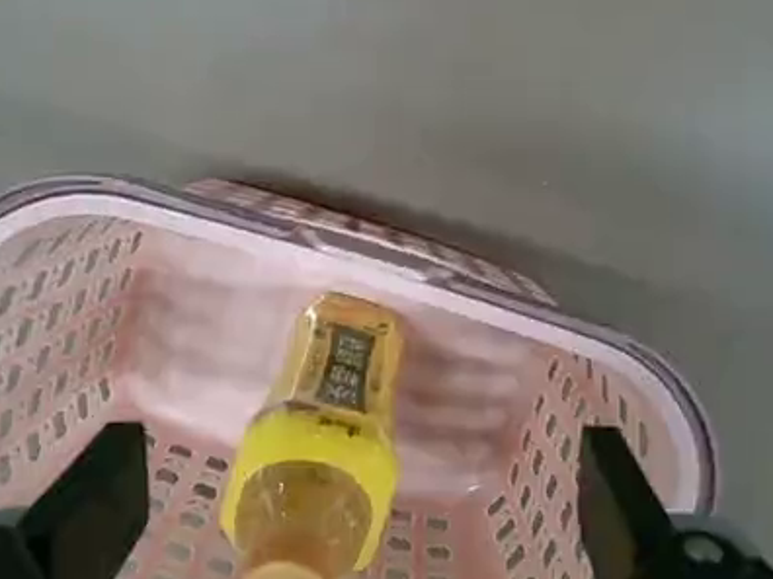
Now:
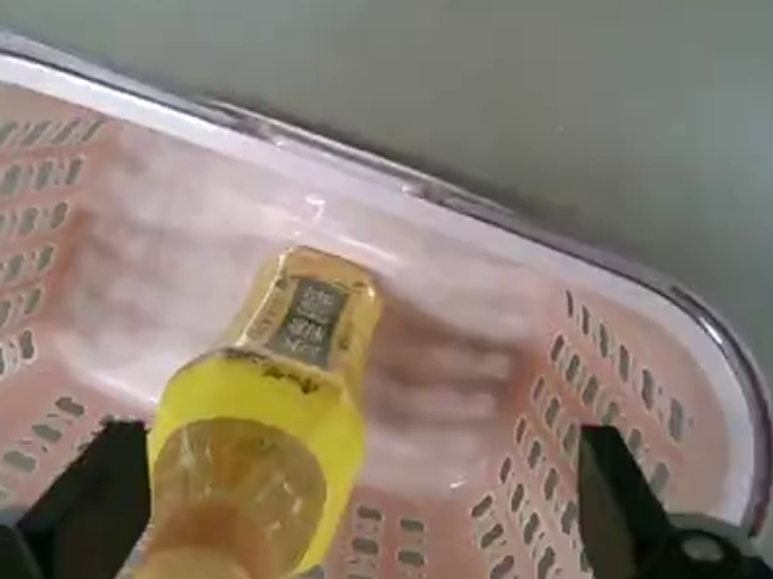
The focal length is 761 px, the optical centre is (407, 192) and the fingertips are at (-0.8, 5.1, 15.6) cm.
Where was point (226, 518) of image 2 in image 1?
[300, 537]
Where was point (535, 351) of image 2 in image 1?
[535, 374]
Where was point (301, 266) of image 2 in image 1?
[333, 313]
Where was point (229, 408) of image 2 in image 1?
[294, 452]
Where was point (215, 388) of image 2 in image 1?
[282, 437]
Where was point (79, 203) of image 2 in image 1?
[140, 266]
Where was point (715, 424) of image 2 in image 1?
[668, 447]
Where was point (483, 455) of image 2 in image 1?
[495, 462]
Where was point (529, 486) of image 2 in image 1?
[534, 488]
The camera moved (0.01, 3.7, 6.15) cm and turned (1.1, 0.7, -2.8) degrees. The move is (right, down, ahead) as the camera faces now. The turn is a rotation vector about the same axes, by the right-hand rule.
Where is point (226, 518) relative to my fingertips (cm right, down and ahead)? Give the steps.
In image 1: (300, 537)
Lens distortion: small
Without the rotation = (300, 537) rotated by (-1.1, -0.7, 2.8) degrees = (272, 550)
Disparity in x = 272 − 226 = 46 px
Pixels from centre = 272 − 407 = -135 px
Depth = (focal length × move right − pixels from centre × move ahead) ÷ disparity = (761 × 0.01 − (-135) × 6.15) ÷ 46 = (7.61 − (-830.25)) ÷ 46 = 837.86 ÷ 46 = 18.2 cm
Right of the camera = (x − centre x) × depth ÷ focal length = (226 − 407) × 18.2 ÷ 761 = -4.3 cm
Down from the camera = (y − centre y) × depth ÷ focal length = (518 − 192) × 18.2 ÷ 761 = 7.8 cm
Offset = (right, down, depth) − fingertips = (-4.3, 7.8, 18.2) − (-0.8, 5.1, 15.6) = (-3.5, 2.7, 2.6) cm
Between the fingers? no
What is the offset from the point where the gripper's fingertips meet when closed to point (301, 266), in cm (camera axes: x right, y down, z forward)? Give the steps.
In image 1: (333, 313)
Lens distortion: small
Without the rotation = (333, 313) rotated by (-1.1, -0.7, 2.8) degrees = (317, 324)
Disparity in y = 324 − 266 = 58 px
Pixels from centre = 324 − 192 = 132 px
Depth = (focal length × move down − pixels from centre × move ahead) ÷ disparity = (761 × 3.7 − 132 × 6.15) ÷ 58 = (2815.7 − 811.8) ÷ 58 = 2003.9 ÷ 58 = 34.6 cm
Right of the camera = (x − centre x) × depth ÷ focal length = (301 − 407) × 34.6 ÷ 761 = -4.8 cm
Down from the camera = (y − centre y) × depth ÷ focal length = (266 − 192) × 34.6 ÷ 761 = 3.4 cm
Offset = (right, down, depth) − fingertips = (-4.8, 3.4, 34.6) − (-0.8, 5.1, 15.6) = (-4.0, -1.7, 19.0) cm
Between the fingers? no
